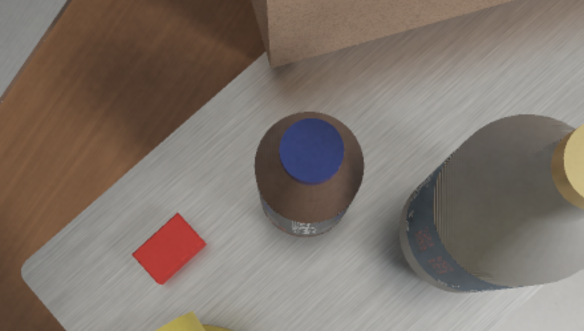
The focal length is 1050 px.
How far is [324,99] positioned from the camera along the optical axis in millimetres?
665

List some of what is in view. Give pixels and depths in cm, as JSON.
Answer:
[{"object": "block", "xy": [169, 249], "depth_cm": 62.3}, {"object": "bottle", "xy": [523, 202], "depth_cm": 41.9}]

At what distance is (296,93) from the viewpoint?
2.185 feet

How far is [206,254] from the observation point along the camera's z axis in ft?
2.137

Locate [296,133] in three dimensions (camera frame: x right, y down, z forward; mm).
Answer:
(2, -15, 489)

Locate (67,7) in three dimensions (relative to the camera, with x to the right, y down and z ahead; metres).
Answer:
(-0.145, -0.102, 0.672)

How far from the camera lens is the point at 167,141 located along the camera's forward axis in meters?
0.661

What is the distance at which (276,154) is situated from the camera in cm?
51.4

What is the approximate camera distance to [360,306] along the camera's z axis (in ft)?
2.125

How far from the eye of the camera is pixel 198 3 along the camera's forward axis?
2.211 ft

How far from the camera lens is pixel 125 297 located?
64.7 centimetres
